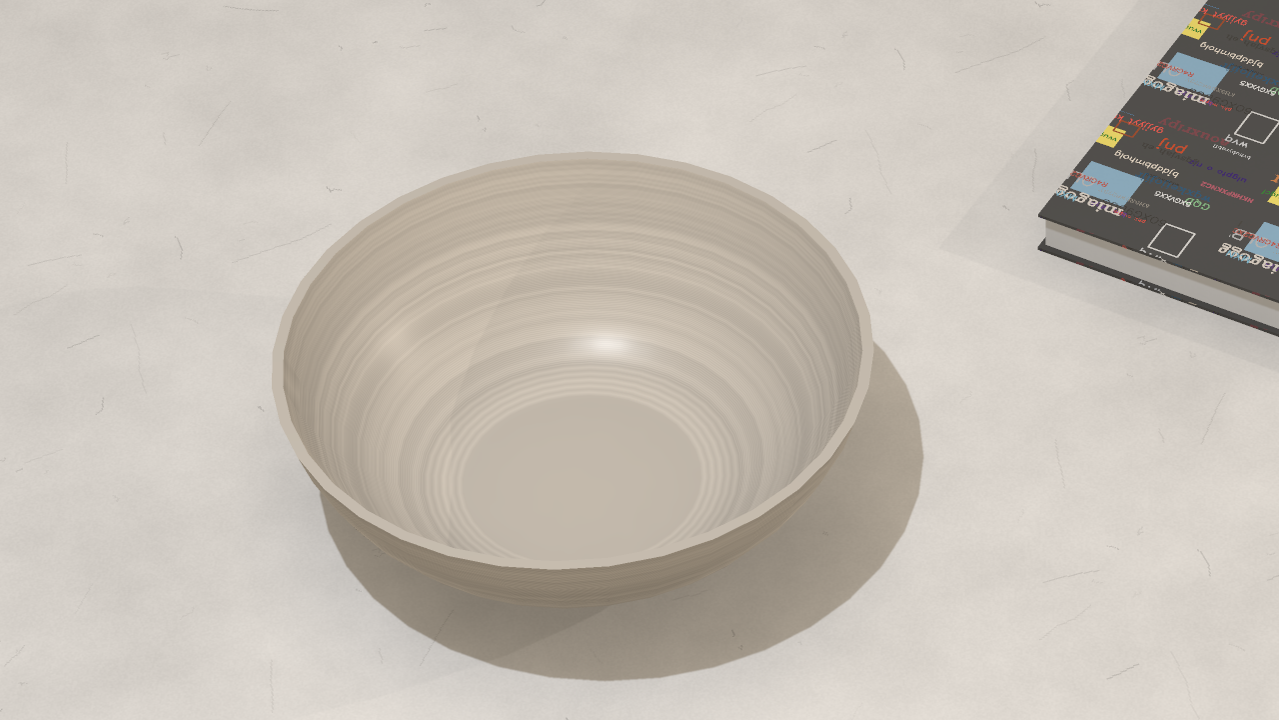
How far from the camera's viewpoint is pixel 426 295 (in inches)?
52.08

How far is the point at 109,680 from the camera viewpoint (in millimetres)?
1261

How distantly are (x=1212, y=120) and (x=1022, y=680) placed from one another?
0.703 feet

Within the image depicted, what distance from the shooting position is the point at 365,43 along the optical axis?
144.5cm

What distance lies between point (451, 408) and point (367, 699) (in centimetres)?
10.3

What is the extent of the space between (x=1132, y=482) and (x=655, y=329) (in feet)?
0.459

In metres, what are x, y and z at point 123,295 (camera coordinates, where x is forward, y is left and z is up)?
(1.369, 0.148, 0.018)

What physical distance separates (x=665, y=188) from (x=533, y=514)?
0.331ft

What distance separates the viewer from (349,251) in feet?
4.278

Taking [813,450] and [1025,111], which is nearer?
[813,450]

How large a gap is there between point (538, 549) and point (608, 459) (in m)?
0.038

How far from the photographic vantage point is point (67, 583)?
4.223 ft

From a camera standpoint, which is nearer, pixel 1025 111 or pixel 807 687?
pixel 807 687

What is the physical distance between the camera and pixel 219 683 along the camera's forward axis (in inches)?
49.54

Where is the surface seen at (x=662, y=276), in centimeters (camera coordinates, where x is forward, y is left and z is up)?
(132.9, -0.7, 2.3)

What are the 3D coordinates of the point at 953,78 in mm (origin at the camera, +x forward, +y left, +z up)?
(1421, -93, 84)

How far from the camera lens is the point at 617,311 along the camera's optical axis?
1.332 metres

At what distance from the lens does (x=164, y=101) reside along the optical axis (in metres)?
1.430

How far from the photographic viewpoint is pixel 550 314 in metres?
1.333

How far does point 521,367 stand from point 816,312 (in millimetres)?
89

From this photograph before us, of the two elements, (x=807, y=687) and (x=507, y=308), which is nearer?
(x=807, y=687)
